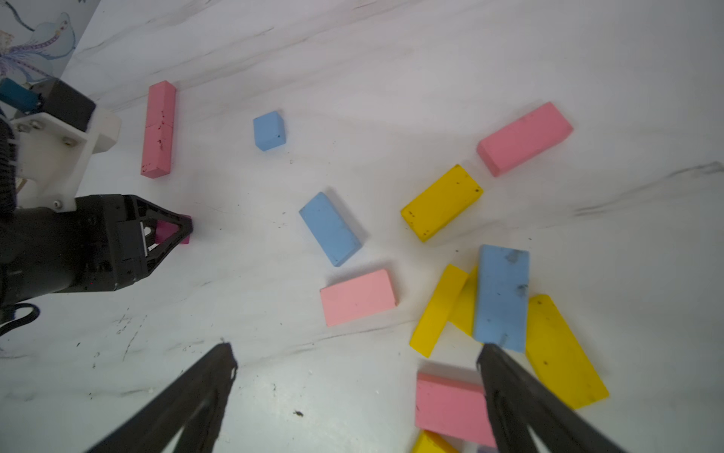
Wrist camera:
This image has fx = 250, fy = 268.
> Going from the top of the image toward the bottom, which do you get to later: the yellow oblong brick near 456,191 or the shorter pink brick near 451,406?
The shorter pink brick.
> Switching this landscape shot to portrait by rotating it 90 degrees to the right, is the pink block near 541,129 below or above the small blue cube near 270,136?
Below.
